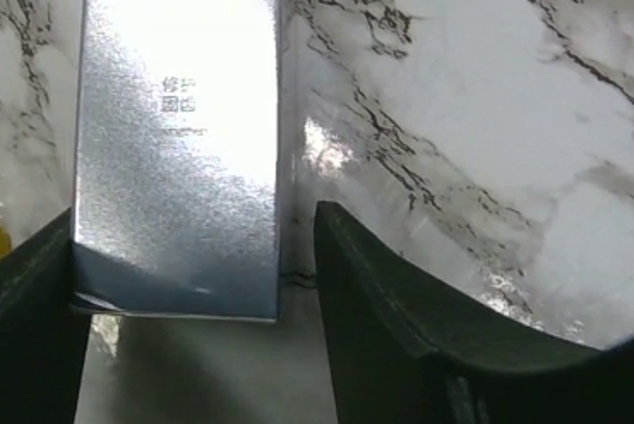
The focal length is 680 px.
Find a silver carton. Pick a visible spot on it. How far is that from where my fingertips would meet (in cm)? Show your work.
Where the fingertips would meet: pixel (205, 220), depth ≈ 14.9 cm
Silver carton: pixel (180, 160), depth ≈ 11.8 cm
Forward = object depth - fingertip depth = 11.8 - 14.9 = -3.1 cm
Right of the fingertips ≈ -0.3 cm
Down from the fingertips ≈ -1.4 cm
Straight-line distance = √(forward² + right² + down²) = √((-3.1)² + (-0.3)² + (-1.4)²) = 3.4 cm
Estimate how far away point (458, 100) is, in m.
0.15
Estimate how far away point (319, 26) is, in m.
0.16
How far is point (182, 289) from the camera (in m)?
0.12
